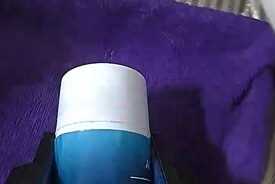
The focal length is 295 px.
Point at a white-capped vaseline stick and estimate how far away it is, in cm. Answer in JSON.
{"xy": [102, 172], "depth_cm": 8.8}
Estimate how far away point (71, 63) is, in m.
0.162
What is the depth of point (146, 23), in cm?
14.1
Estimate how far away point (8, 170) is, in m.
0.139
